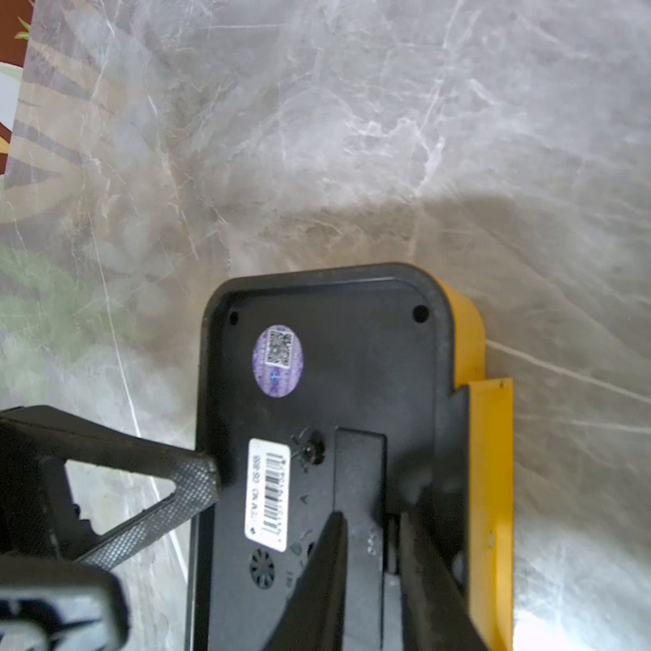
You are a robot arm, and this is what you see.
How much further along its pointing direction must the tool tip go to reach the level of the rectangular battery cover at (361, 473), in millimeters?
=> Close to 12 mm.
